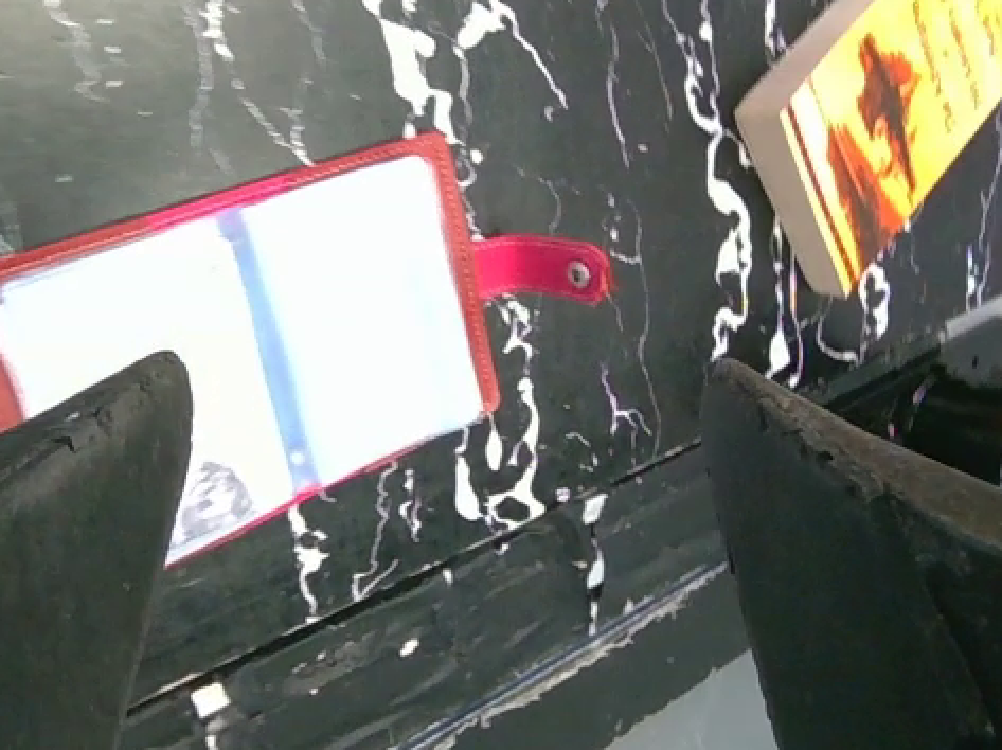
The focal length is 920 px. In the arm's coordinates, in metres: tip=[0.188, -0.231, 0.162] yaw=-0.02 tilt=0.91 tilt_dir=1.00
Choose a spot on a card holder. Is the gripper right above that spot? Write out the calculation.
Card holder: at (314, 278)
Spot straight below the gripper: (182, 276)
Error right in the image ≈ 0.040 m
Error up in the image ≈ -0.004 m
Image right, in the arm's axes = (cos(yaw), sin(yaw)) = (cos(-0.02), sin(-0.02)) = (1.000, -0.020)
Image up, in the arm's axes = (-sin(yaw), cos(yaw)) = (0.020, 1.000)
Move = error right × image right + error up × image up = 0.040 × (1.000, -0.020) + (-0.004) × (0.020, 1.000) = (0.040, -0.005) m
Goal = tip + move = (0.188, -0.231) + (0.040, -0.005) = (0.228, -0.236) m
Length of the move = √(0.040² + (-0.005)²) = 0.040 m
Lined up (within 0.02 m)? 0.040 ≥ 0.02, so no
